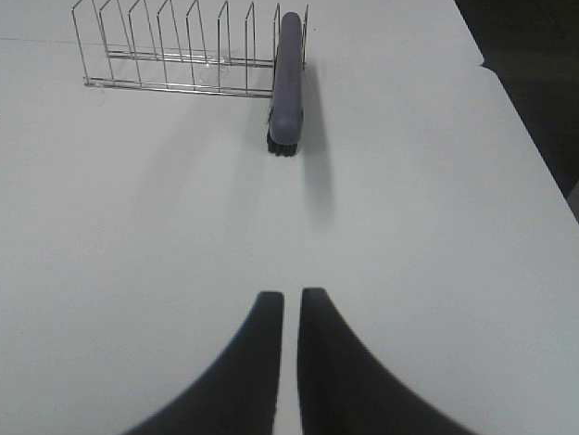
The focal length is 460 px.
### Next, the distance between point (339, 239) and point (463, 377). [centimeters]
16.3 cm

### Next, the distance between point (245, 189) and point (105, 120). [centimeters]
22.2 cm

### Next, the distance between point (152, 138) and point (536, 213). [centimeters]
44.8 cm

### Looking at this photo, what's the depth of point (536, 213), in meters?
0.501 m

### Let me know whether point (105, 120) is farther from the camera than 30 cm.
yep

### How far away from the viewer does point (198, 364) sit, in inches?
14.7 in

